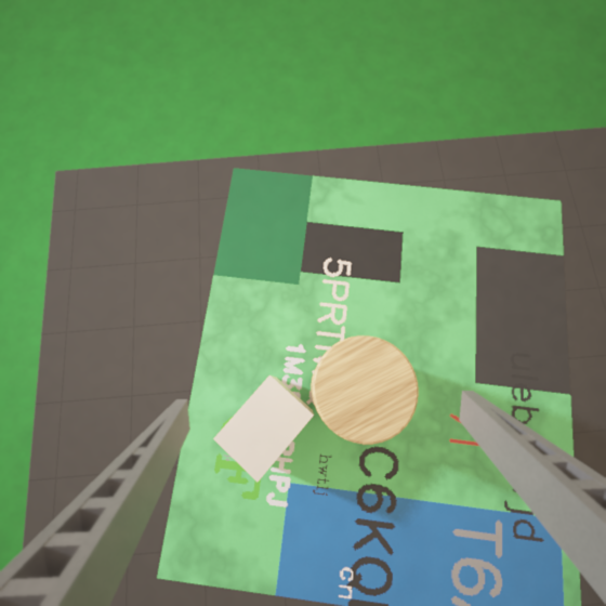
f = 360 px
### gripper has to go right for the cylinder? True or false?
True.

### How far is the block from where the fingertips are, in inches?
3.4 inches.

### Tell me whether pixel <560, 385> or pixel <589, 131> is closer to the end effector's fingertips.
Pixel <560, 385>.

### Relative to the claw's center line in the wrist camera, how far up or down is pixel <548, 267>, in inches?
Up 1.1 inches.

